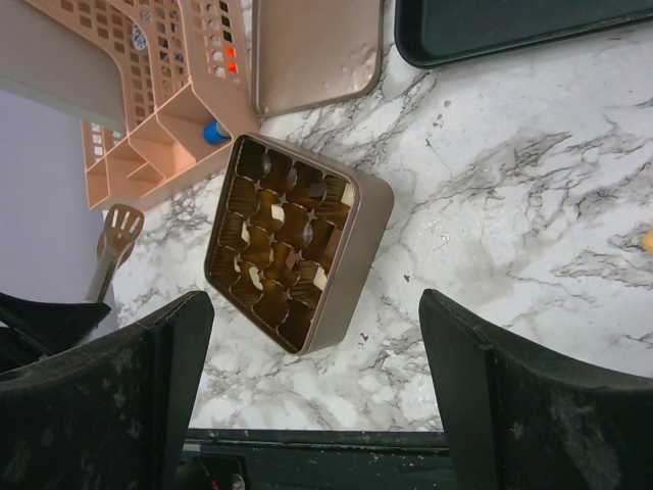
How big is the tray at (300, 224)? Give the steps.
True size ≈ 19.1 cm
Opposite edges: (259, 328), (320, 156)
Size in the image = √((320 − 259)² + (328 − 156)²) = 182 px
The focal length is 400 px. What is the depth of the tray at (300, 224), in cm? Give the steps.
Depth = focal length × true size / size in the image = 400 × 19.1 / 182 = 42.0 cm
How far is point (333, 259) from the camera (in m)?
0.39
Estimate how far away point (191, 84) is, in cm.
43.8
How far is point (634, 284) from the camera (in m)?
0.26
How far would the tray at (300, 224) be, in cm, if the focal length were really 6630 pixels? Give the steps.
Depth = focal length × true size / size in the image = 6630 × 19.1 / 182 = 695.8 cm
